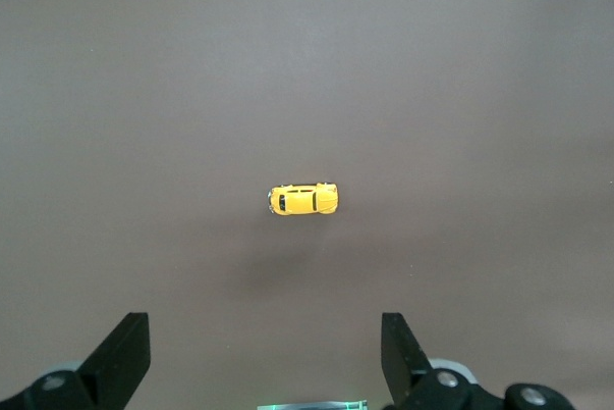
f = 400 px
the yellow beetle car left-right relation to gripper = right
measured depth of the yellow beetle car (mm) = 604
